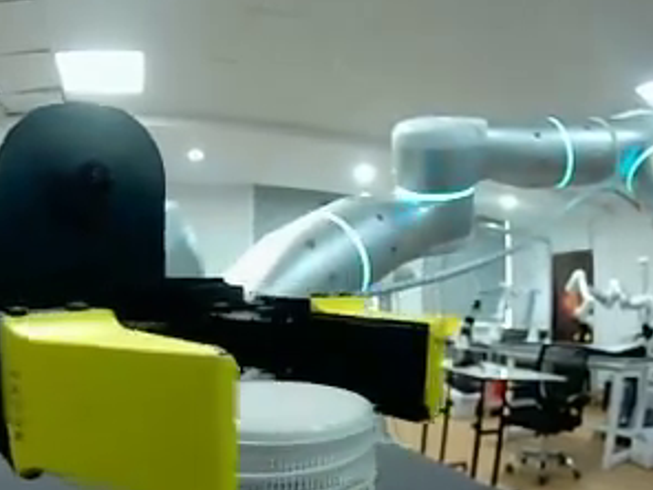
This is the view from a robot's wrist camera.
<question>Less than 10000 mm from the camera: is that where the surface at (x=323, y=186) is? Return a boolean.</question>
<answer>true</answer>
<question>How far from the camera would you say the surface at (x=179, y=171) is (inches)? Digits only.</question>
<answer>168.1</answer>
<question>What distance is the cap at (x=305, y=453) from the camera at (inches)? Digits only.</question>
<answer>2.4</answer>
